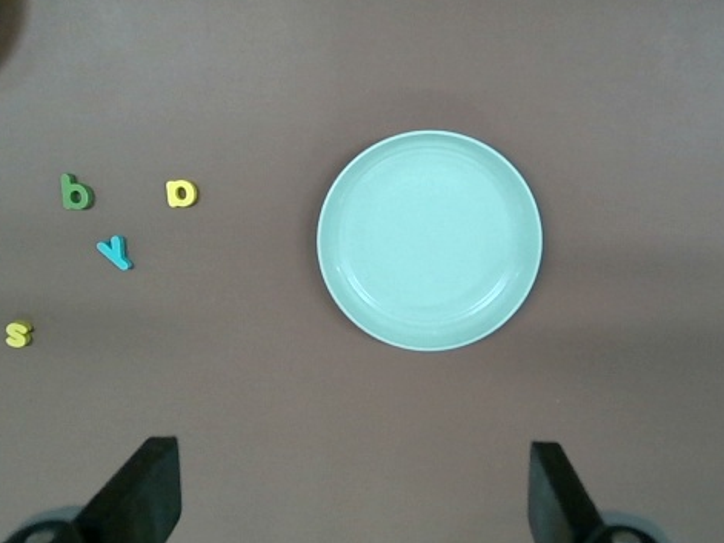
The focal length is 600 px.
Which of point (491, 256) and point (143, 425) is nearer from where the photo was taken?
point (491, 256)

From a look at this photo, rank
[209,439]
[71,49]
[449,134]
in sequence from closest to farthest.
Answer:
[449,134] < [71,49] < [209,439]

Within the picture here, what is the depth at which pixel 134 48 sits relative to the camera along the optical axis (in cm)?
52.7

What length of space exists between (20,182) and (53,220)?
0.148 feet

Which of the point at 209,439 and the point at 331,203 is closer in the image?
the point at 331,203

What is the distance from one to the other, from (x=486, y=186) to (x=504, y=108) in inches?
2.80

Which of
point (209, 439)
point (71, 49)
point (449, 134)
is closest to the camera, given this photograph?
point (449, 134)

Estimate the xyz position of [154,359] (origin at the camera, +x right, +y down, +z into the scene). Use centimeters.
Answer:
(-20.2, 8.5, 60.0)

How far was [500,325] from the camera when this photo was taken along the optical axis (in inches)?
21.26

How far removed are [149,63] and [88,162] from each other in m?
0.108

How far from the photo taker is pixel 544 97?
19.97 inches

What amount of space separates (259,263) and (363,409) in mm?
176

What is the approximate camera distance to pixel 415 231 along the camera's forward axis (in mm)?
541

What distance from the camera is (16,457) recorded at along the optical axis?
2.098 feet

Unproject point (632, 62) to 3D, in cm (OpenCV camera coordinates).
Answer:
(23.6, -18.2, 49.4)

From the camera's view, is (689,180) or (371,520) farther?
(371,520)

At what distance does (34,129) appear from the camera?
55.3cm

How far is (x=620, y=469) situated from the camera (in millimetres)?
586

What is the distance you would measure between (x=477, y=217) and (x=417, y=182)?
6.3 centimetres

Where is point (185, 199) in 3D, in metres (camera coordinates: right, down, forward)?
(-0.161, -0.067, 0.552)

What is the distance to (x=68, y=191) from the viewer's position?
556mm

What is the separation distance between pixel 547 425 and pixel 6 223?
1.816 feet

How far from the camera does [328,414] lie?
0.599 meters
